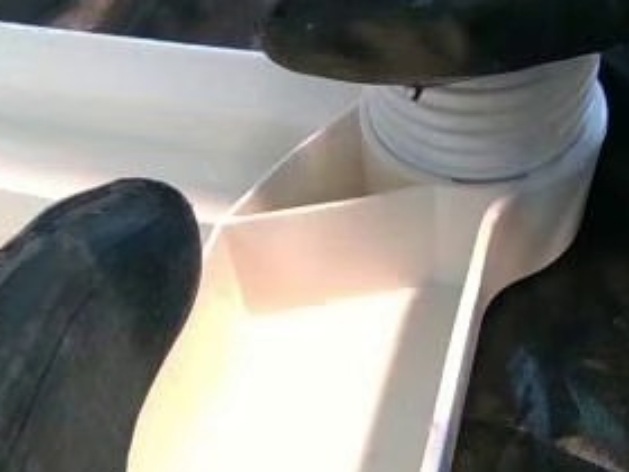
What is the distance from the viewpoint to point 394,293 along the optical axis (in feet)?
0.604

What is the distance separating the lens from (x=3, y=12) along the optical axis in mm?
266

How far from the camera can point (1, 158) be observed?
217 millimetres

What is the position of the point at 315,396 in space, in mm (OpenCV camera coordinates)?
(1, 30, 174)

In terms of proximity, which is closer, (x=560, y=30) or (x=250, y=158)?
(x=560, y=30)

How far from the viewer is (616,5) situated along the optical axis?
0.427 ft

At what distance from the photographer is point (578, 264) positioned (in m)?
0.196

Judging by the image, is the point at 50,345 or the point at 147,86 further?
the point at 147,86

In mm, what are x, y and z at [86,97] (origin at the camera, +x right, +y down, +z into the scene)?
(-51, -31, 206)

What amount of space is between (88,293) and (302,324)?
0.358 feet

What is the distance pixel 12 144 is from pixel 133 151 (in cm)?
3.0

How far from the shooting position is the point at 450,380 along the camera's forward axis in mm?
153

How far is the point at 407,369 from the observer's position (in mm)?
174

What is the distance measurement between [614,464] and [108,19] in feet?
0.588

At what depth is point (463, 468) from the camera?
0.173 m

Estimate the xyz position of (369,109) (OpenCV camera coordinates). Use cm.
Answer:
(1.2, -2.5, 18.0)

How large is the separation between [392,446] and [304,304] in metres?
0.035

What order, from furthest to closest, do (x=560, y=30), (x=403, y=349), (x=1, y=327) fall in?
(x=403, y=349) → (x=560, y=30) → (x=1, y=327)

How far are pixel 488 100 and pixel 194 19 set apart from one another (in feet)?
0.392

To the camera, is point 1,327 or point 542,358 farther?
point 542,358

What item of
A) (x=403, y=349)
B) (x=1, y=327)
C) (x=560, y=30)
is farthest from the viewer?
(x=403, y=349)

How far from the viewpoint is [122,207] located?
9.1 centimetres

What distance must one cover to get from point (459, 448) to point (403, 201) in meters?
0.048
